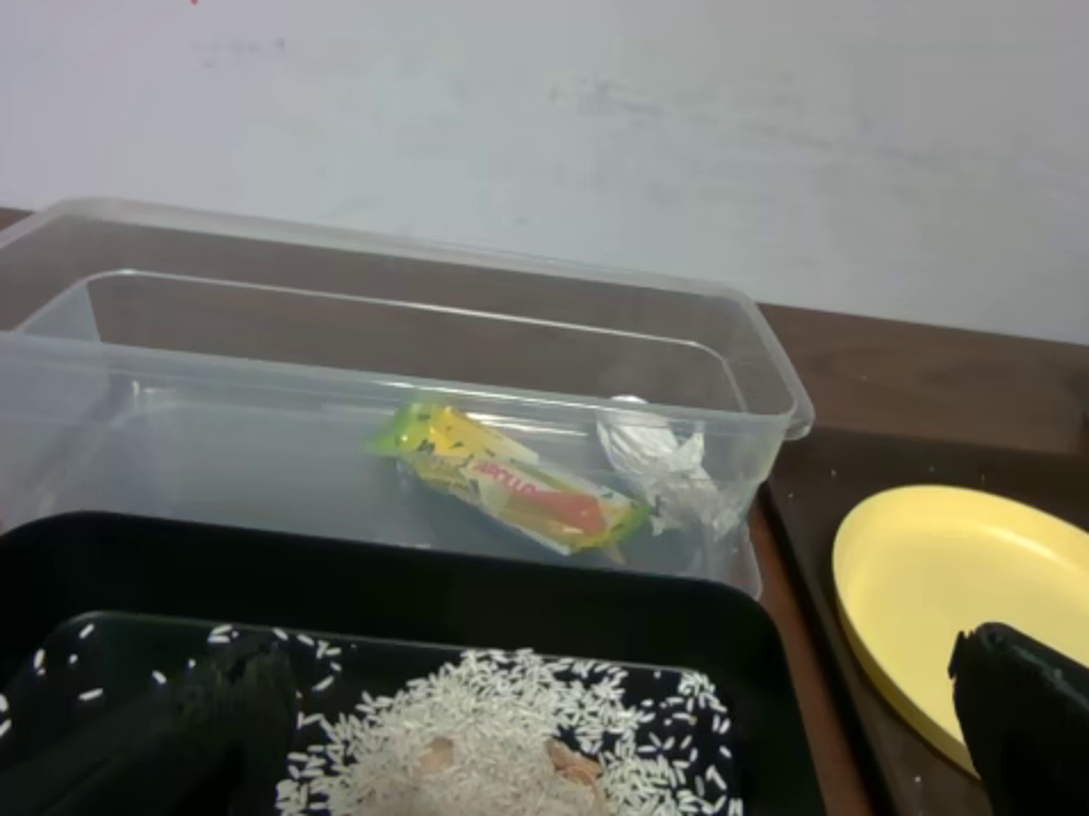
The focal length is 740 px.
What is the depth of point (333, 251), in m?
0.348
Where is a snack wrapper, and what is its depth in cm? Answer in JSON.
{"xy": [468, 461], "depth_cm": 27.0}
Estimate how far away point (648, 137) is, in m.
0.558
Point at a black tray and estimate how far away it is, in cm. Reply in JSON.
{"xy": [149, 577], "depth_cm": 26.3}
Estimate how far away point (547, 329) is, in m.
0.377
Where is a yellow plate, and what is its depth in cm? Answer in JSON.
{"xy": [955, 561], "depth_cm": 37.9}
